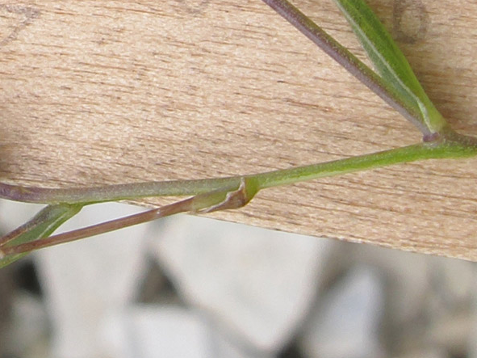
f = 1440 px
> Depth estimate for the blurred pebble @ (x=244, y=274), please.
11.6 centimetres
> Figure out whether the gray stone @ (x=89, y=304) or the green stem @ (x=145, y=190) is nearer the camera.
the green stem
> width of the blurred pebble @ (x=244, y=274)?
0.8 centimetres
